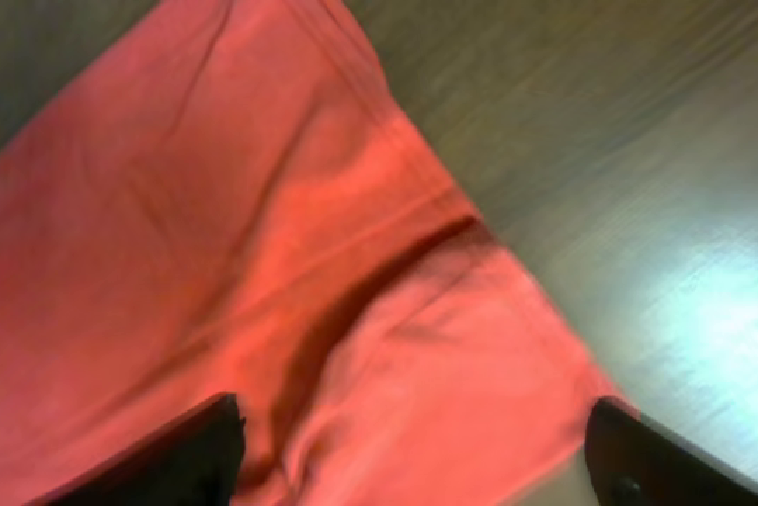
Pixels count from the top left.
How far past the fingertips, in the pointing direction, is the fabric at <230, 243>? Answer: roughly 0.165 m
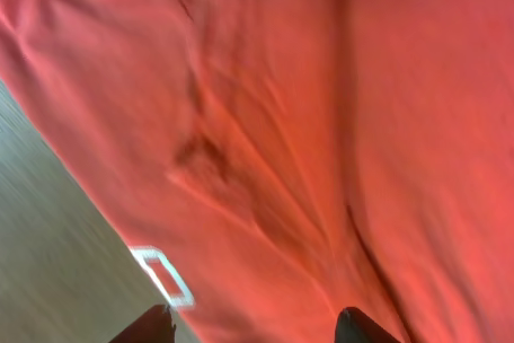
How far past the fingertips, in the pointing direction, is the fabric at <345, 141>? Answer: roughly 0.123 m
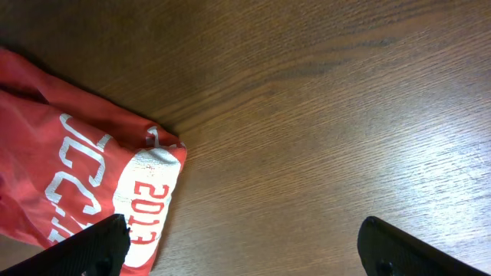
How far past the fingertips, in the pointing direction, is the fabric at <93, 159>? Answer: roughly 0.112 m
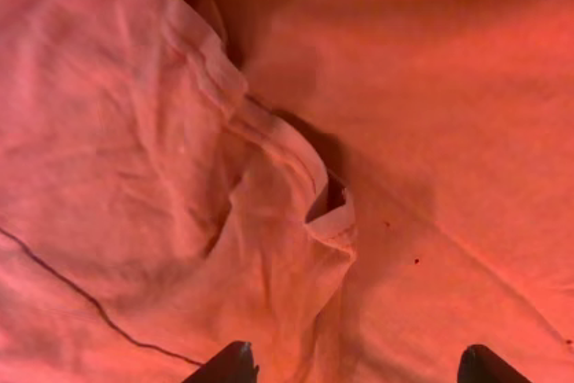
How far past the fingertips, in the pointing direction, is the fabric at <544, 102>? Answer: roughly 0.096 m
